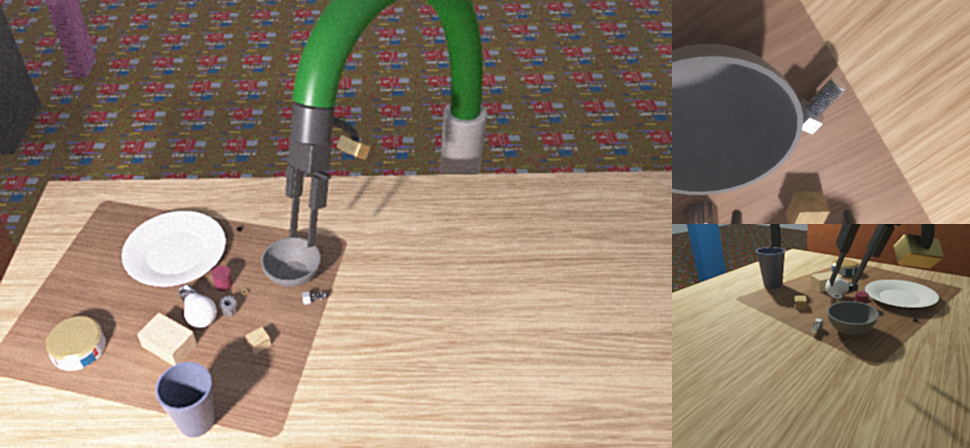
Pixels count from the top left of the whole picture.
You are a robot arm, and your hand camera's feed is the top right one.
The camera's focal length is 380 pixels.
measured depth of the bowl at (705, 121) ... 231 mm
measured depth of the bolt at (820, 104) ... 235 mm
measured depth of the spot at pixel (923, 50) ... 249 mm
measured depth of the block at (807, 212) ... 303 mm
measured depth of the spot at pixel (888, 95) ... 268 mm
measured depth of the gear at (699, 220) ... 279 mm
